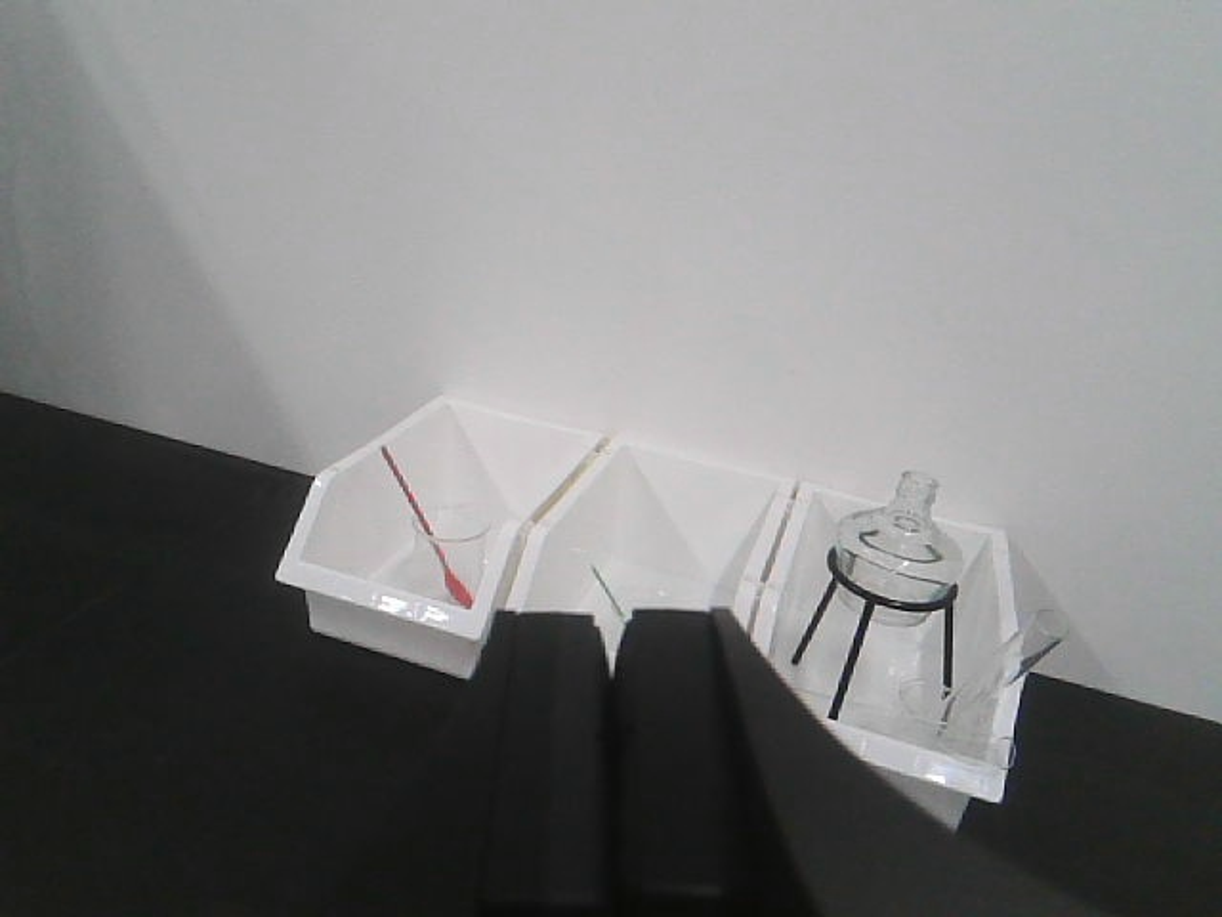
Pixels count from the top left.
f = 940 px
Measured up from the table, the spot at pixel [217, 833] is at 0.0 cm.
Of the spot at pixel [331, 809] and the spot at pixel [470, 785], the spot at pixel [470, 785] is higher.
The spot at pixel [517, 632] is 34.6 cm above the table.
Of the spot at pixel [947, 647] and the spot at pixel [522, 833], the spot at pixel [947, 647] is lower.
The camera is 41.1 cm above the table.
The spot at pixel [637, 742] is 34.8 cm above the table.
